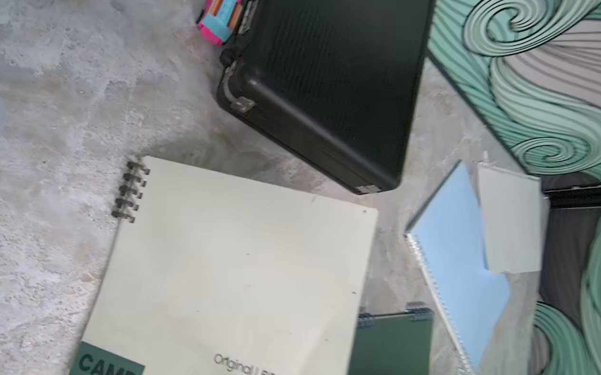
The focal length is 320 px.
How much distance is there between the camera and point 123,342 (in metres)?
0.203

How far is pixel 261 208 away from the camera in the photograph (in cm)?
23.1

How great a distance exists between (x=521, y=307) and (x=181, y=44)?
73.7 centimetres

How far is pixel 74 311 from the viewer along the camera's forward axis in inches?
8.24

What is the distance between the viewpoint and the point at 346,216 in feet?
0.748

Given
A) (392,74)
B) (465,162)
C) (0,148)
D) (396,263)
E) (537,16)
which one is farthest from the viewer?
(465,162)

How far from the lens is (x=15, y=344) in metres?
0.185

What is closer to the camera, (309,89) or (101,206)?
(101,206)

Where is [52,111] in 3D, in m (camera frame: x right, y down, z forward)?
(-0.185, -0.053, 0.220)

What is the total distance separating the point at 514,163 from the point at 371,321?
0.492 m

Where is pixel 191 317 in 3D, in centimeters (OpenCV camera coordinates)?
(-7.6, 8.4, 20.6)

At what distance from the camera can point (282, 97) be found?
278mm

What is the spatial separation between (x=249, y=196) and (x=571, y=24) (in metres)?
0.534

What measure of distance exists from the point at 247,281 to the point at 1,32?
239mm

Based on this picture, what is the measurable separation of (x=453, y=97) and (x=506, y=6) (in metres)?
0.121

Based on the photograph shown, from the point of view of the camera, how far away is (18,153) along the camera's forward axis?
0.203 metres

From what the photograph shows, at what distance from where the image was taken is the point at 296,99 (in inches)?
11.29

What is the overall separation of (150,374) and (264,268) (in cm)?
10.3

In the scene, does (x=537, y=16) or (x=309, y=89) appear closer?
(x=309, y=89)

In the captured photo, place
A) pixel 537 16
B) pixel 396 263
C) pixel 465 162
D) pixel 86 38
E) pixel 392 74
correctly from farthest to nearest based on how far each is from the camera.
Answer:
pixel 465 162
pixel 537 16
pixel 396 263
pixel 392 74
pixel 86 38

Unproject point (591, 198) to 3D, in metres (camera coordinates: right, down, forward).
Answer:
(0.614, 0.030, 0.794)

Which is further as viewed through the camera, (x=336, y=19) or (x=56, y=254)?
(x=336, y=19)

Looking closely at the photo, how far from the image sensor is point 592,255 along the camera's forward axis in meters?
0.753
